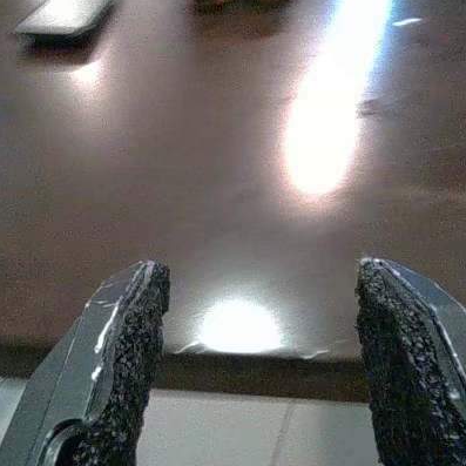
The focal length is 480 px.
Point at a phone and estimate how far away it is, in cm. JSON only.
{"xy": [67, 17], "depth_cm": 44.7}
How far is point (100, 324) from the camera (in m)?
0.082
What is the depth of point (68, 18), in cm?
44.5
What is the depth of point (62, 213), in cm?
26.0
